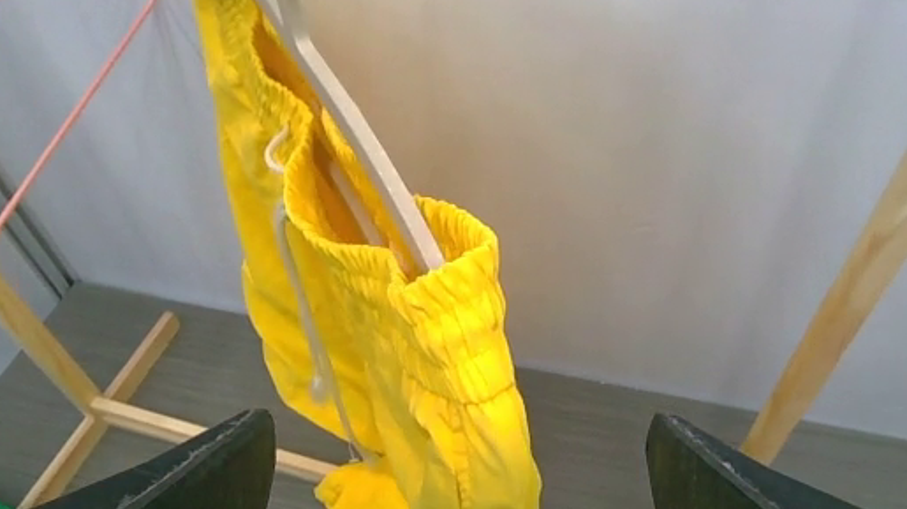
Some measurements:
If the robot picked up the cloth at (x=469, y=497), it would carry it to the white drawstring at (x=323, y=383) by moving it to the left in the frame.
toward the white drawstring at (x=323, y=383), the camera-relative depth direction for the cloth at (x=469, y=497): farther
